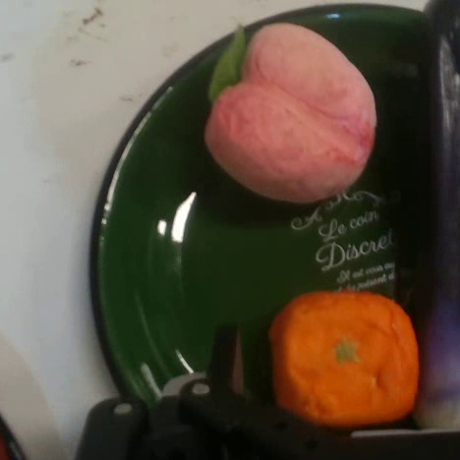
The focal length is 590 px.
**Does the width of the peach exceed 4 in? (Y/N)**
N

**Compare the depth of the peach and the green plate. Which is farther?**
The green plate

